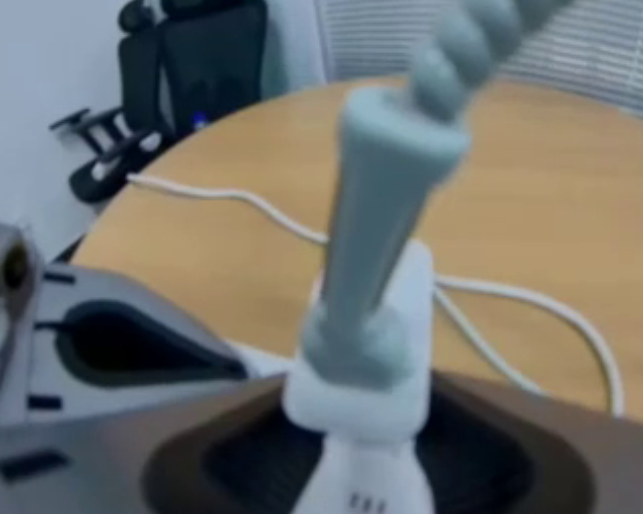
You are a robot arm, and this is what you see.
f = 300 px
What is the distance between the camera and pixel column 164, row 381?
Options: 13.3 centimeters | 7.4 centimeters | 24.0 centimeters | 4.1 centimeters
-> 13.3 centimeters
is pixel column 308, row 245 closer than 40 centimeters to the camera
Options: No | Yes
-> Yes
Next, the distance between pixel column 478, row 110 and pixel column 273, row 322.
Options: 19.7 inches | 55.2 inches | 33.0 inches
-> 19.7 inches
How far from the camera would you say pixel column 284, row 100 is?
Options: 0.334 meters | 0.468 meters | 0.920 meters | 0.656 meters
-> 0.656 meters
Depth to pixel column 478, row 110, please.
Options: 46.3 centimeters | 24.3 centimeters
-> 46.3 centimeters
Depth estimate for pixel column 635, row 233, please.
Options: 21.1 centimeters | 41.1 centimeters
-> 21.1 centimeters
